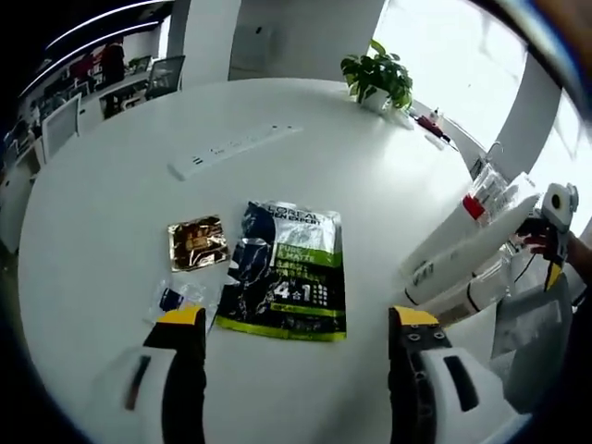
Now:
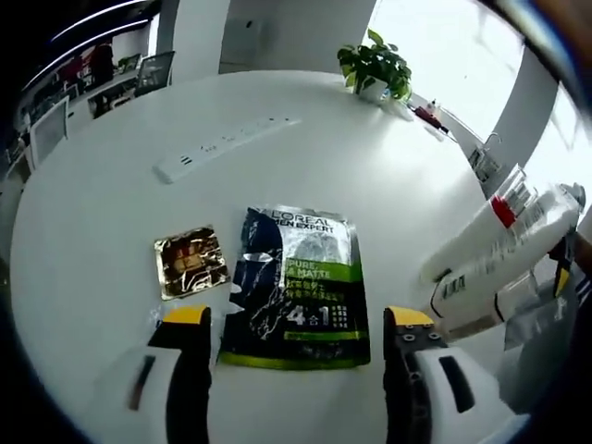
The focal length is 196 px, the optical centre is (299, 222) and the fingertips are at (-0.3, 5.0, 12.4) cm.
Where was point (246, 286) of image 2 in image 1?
[242, 264]
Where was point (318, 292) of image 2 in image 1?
[302, 273]
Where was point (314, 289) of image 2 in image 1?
[298, 270]
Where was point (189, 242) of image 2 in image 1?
[198, 227]
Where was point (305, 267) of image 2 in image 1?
[293, 252]
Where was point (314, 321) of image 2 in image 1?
[296, 296]
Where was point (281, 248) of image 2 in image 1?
[274, 235]
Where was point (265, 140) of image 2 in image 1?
[269, 146]
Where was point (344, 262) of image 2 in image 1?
[327, 250]
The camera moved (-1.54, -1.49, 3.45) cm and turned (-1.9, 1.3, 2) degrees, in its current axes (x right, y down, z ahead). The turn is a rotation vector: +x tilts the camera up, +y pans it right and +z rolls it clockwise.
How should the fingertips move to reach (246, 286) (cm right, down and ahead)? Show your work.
Same point in image 1: (242, 264)
Lens distortion: too large to triangulate
Estimated depth ≈ 14.7 cm
Right of the camera ≈ -4.3 cm
Down from the camera ≈ 5.2 cm
Offset = (right, down, depth) - fingertips = (-4.3, 5.2, 14.7) - (-0.3, 5.0, 12.4) = (-4.0, 0.2, 2.3) cm
Between the fingers? no
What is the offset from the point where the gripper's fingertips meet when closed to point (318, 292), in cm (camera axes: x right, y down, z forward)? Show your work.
Same point in image 1: (302, 273)
Lens distortion: too large to triangulate
Estimated depth ≈ 15.7 cm
Right of the camera ≈ 1.6 cm
Down from the camera ≈ 5.9 cm
Offset = (right, down, depth) - fingertips = (1.6, 5.9, 15.7) - (-0.3, 5.0, 12.4) = (1.9, 0.9, 3.3) cm
Between the fingers? no
